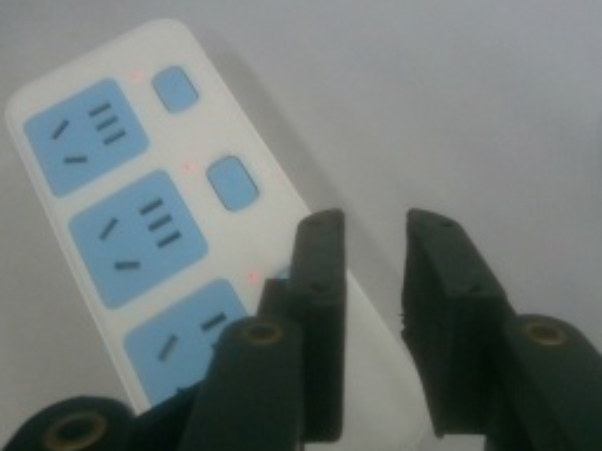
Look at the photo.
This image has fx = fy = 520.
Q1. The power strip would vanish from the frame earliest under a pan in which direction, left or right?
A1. right

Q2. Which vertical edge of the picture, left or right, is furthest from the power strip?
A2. right

